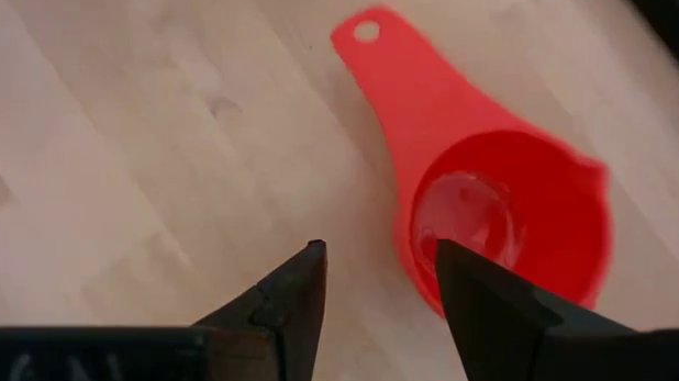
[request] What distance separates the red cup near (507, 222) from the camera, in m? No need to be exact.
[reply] 0.15
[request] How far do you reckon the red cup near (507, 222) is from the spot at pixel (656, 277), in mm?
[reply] 85
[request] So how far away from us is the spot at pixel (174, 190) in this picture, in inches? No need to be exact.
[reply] 6
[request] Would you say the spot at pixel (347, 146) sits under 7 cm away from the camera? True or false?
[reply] false
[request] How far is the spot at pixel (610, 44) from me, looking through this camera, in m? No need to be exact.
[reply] 0.17
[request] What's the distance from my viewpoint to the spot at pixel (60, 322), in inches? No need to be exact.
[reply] 6
